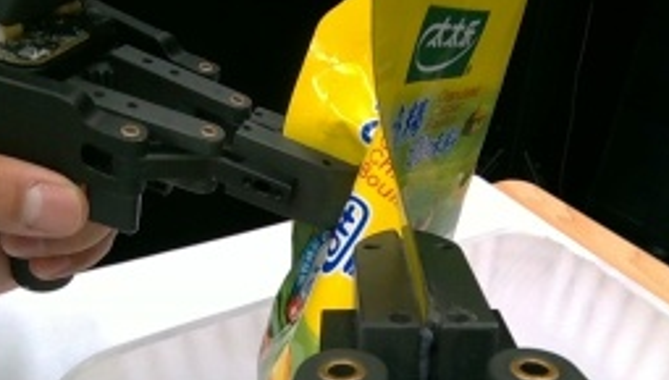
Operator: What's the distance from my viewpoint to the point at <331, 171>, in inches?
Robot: 6.7 in
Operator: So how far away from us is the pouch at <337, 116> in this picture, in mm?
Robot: 173 mm
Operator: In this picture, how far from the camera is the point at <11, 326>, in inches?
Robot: 13.7 in
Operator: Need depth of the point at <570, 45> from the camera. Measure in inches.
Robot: 49.1 in
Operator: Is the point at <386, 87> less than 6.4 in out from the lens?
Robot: Yes
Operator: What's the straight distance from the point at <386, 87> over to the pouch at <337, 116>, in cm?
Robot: 8.3 cm
